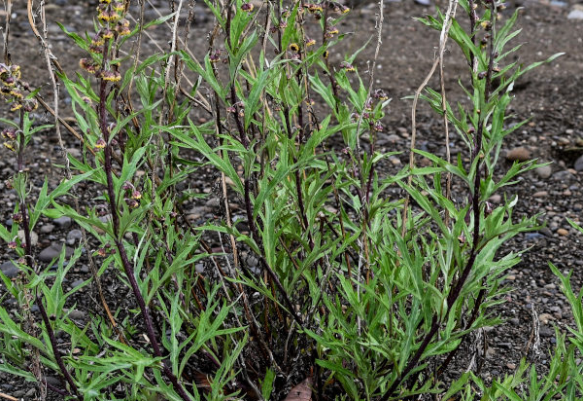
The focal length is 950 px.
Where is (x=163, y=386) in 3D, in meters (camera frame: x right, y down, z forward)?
(-0.22, 0.32, 1.69)

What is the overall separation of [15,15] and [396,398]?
319cm

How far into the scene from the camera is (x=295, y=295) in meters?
1.83

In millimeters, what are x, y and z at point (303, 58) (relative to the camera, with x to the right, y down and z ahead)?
(22, -251, 1679)

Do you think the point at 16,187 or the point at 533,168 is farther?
the point at 533,168

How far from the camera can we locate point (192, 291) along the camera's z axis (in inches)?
80.1

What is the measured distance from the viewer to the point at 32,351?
1.72 m

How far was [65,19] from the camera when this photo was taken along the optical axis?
14.8ft

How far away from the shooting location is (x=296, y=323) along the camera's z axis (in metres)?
1.77

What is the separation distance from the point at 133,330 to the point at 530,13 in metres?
3.55

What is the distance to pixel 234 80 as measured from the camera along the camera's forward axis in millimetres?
1524

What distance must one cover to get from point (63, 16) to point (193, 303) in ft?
9.44

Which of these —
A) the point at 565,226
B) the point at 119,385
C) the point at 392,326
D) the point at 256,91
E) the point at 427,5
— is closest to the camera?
the point at 256,91

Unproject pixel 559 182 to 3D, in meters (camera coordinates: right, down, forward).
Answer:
(0.88, -0.06, 3.10)

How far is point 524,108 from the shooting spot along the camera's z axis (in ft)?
11.9

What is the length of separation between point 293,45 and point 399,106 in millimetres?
2067

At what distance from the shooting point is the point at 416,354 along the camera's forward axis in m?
1.71

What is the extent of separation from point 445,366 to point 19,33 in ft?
10.3

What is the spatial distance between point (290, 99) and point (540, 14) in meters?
3.55

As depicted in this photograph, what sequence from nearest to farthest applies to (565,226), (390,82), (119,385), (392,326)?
1. (392,326)
2. (119,385)
3. (565,226)
4. (390,82)

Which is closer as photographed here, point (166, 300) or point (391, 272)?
point (391, 272)

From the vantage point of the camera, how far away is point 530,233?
279 cm

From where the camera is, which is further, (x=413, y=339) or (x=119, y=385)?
(x=119, y=385)
